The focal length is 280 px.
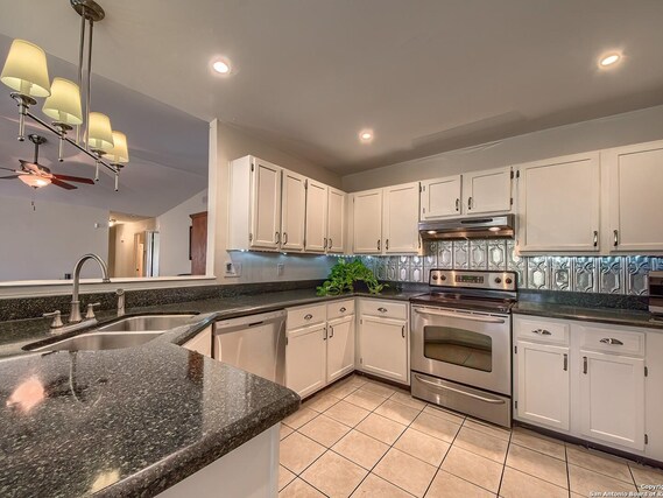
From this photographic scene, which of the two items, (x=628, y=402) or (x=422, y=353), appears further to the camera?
(x=422, y=353)

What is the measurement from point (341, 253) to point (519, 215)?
1.82m

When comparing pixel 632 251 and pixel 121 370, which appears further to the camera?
pixel 632 251

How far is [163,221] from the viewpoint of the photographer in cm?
635

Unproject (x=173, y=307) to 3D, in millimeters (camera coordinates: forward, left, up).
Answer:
(1991, 1175, -429)

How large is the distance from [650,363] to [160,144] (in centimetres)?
464

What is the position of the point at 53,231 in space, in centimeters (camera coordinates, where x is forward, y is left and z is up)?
(512, 543, 34)

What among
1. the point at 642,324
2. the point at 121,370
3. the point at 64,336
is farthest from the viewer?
the point at 642,324

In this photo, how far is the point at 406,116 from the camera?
2.46 metres

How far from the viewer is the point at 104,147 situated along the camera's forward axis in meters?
1.63

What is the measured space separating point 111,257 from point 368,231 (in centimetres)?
778

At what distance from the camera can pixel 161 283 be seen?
2.08 m

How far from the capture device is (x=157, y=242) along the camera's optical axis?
6.39 m

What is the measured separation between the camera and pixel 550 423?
2113mm

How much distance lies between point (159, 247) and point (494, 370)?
680cm

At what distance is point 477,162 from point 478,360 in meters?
2.02

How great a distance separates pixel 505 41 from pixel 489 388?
2.40 metres

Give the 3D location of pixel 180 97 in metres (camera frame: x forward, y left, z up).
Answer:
(2.13, 1.20, 1.19)

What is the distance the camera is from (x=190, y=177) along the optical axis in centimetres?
482

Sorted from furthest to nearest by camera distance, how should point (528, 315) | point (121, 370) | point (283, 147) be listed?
point (283, 147) → point (528, 315) → point (121, 370)

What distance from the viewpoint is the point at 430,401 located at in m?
2.55

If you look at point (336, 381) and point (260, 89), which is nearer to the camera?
point (260, 89)

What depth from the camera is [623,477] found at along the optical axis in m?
1.76
